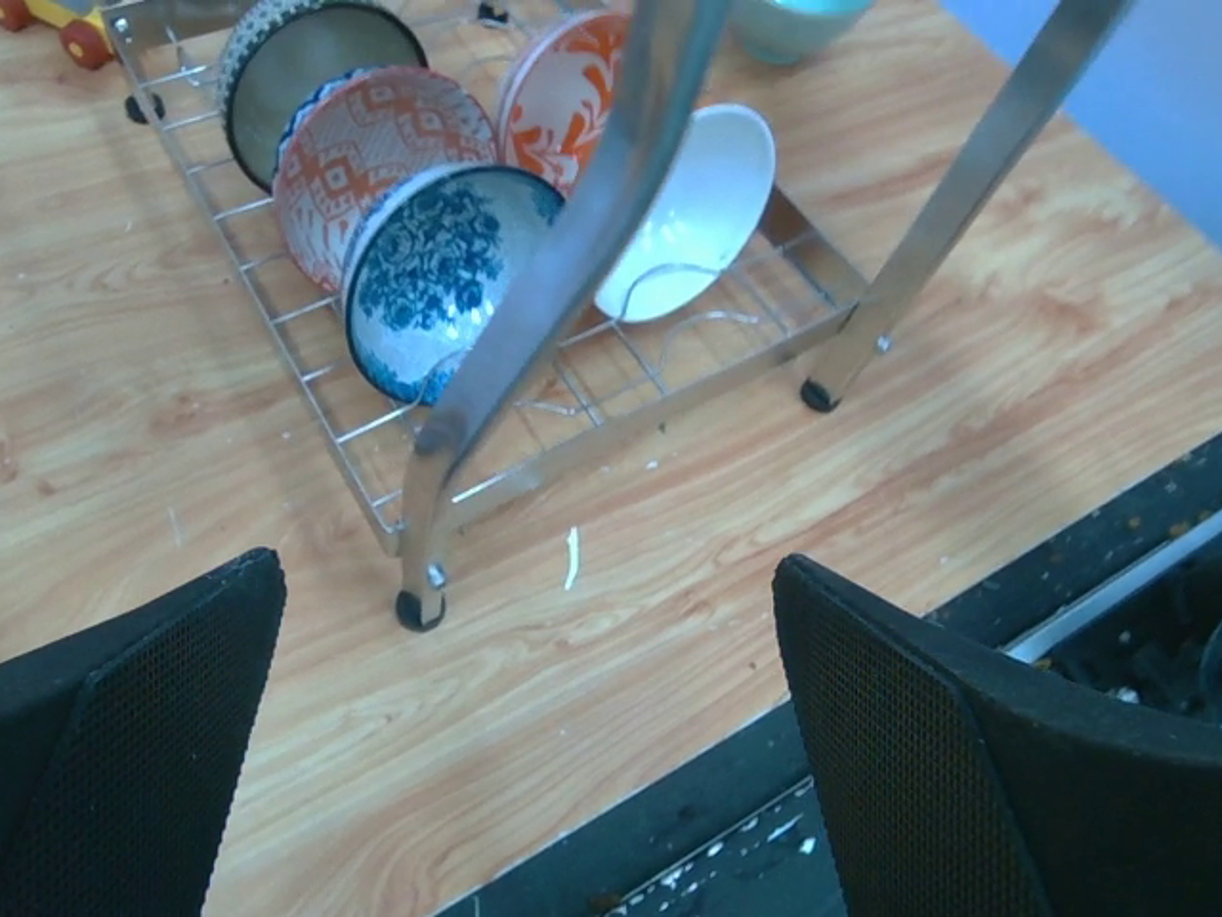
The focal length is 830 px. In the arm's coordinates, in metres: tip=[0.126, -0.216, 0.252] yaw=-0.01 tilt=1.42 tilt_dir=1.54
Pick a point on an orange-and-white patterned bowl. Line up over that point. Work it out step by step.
Orange-and-white patterned bowl: at (398, 123)
Where the gripper would land: (452, 796)
Gap right in the picture: about -0.049 m
Gap up in the picture: about 0.268 m
Picture right, in the arm's axes = (cos(yaw), sin(yaw)) = (cos(-0.01), sin(-0.01)) = (1.000, -0.010)
Picture up, in the arm's axes = (-sin(yaw), cos(yaw)) = (0.010, 1.000)
Move = gap right * picture right + gap up * picture up = -0.049 * (1.000, -0.010) + 0.268 * (0.010, 1.000) = (-0.046, 0.268) m
Goal = tip + move = (0.126, -0.216) + (-0.046, 0.268) = (0.080, 0.052) m
Length of the move = sqrt((-0.046)^2 + 0.268^2) = 0.272 m
Lined up to begin with (within 0.02 m)? 0.272 >= 0.02, so no
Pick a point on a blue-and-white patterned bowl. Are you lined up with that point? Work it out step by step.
Blue-and-white patterned bowl: at (449, 234)
Where the gripper would land: (452, 796)
Gap right in the picture: about -0.021 m
Gap up in the picture: about 0.240 m
Picture right, in the arm's axes = (cos(yaw), sin(yaw)) = (cos(-0.01), sin(-0.01)) = (1.000, -0.010)
Picture up, in the arm's axes = (-sin(yaw), cos(yaw)) = (0.010, 1.000)
Move = gap right * picture right + gap up * picture up = -0.021 * (1.000, -0.010) + 0.240 * (0.010, 1.000) = (-0.019, 0.240) m
Goal = tip + move = (0.126, -0.216) + (-0.019, 0.240) = (0.107, 0.024) m
Length of the move = sqrt((-0.019)^2 + 0.240^2) = 0.241 m
Lined up (within 0.02 m)? 0.241 >= 0.02, so no
